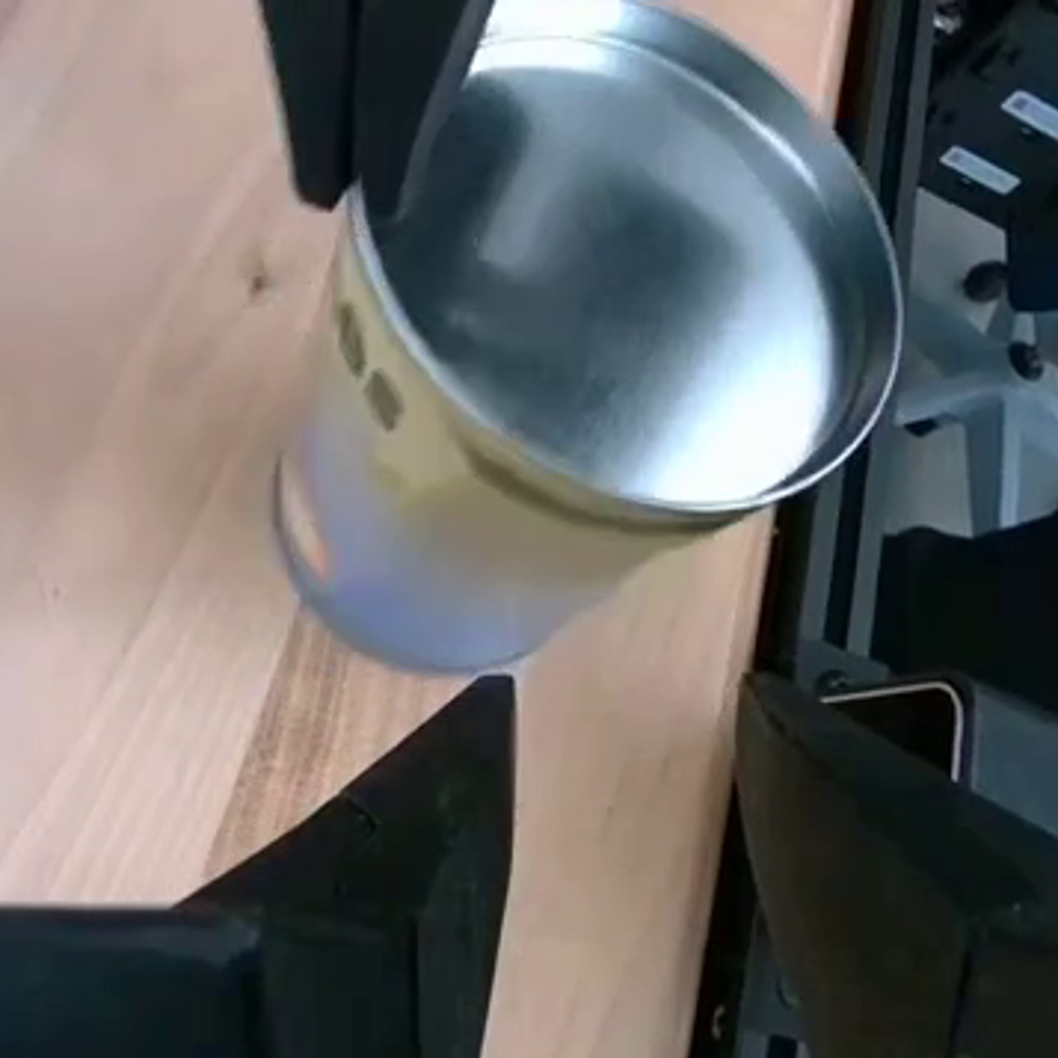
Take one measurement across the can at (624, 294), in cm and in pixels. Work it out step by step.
True size ≈ 11.1 cm
Edge pixels: (347, 642), (786, 91)
Size in the image = √((786 − 347)² + (642 − 91)²) = 705 px
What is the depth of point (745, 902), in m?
0.19
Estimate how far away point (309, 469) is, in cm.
13.9
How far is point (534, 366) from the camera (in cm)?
10.0
